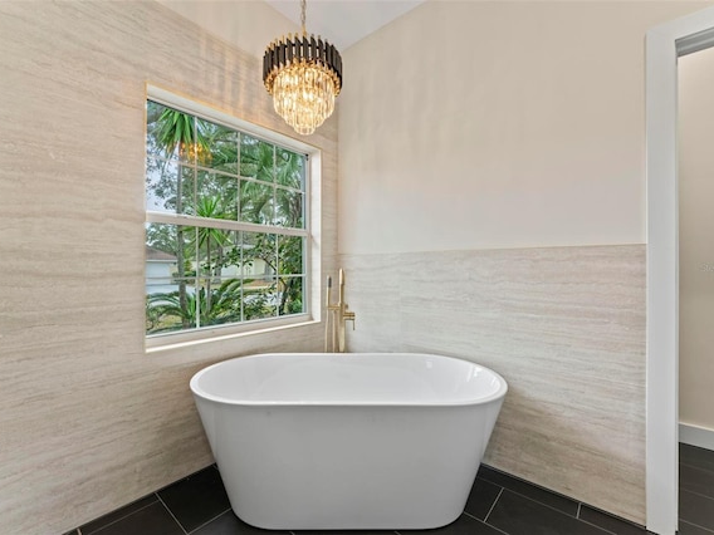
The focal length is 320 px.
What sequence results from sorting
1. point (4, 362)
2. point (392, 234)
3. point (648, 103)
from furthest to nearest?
point (392, 234), point (648, 103), point (4, 362)

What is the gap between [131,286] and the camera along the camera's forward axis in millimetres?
1538

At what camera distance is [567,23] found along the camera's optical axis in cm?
166

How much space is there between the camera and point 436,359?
78.1 inches

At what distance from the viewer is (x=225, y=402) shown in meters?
1.27

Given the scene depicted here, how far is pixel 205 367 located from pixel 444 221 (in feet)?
5.60

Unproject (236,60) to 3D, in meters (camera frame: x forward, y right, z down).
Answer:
(1.97, -0.76, -1.29)

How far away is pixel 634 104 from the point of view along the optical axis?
1503mm

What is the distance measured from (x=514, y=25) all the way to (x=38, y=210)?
251cm

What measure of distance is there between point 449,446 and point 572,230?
3.95 ft

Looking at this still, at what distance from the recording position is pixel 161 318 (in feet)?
5.80

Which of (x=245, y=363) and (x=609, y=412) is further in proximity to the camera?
(x=245, y=363)

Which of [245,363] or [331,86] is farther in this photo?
[245,363]

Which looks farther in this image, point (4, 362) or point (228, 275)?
point (228, 275)

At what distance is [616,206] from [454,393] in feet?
4.05

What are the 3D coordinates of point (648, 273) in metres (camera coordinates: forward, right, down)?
(1.46, 1.26, 0.02)

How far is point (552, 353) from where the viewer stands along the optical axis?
169 centimetres

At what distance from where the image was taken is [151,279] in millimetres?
1703

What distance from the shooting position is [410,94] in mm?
2219

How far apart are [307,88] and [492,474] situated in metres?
2.25

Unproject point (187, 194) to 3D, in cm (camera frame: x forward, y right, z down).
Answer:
(187, -102, -44)

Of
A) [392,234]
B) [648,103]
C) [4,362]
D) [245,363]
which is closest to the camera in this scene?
[4,362]

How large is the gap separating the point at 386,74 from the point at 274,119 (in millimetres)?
882
